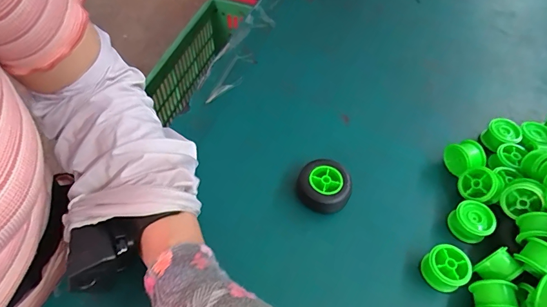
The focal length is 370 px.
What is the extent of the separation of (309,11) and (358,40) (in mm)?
92

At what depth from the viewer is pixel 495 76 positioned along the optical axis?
476 mm

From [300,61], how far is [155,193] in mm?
336

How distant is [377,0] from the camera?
0.590 metres

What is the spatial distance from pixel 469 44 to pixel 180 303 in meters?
0.524

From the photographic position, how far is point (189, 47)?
3.298ft

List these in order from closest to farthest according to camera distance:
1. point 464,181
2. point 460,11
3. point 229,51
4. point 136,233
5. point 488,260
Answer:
point 136,233, point 488,260, point 464,181, point 229,51, point 460,11

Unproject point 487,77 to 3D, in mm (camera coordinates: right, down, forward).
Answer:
(276, -98, 478)

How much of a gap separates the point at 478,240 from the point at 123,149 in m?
0.317

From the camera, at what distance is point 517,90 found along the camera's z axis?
455 millimetres

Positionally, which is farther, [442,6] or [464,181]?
[442,6]

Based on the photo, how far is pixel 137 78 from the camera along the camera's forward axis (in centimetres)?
35.5

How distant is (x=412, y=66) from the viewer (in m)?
0.522

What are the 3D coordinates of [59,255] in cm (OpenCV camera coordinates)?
(-19.6, 9.3, 33.7)

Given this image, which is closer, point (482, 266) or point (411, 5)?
point (482, 266)

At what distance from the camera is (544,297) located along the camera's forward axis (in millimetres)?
264

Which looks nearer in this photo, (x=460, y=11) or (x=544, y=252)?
(x=544, y=252)

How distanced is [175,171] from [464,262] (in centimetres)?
24.5

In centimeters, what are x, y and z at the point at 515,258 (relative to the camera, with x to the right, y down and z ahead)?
(19.7, 8.6, 30.2)

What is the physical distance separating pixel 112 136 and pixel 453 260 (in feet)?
0.984

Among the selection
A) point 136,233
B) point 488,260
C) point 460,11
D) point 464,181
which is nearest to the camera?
point 136,233

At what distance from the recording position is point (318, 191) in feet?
1.113

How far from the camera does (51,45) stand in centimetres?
27.0
